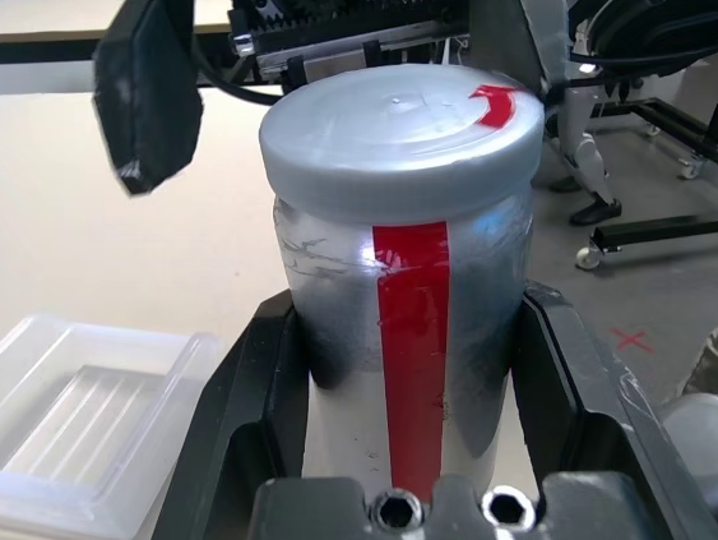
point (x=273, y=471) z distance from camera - 8.4 cm
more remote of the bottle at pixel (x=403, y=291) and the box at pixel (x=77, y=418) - the box
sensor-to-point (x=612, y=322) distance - 119.3 cm
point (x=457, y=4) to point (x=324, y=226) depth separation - 5.8 cm
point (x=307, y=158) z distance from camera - 7.8 cm
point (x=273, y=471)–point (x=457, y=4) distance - 12.9 cm
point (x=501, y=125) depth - 8.2 cm
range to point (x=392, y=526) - 6.4 cm
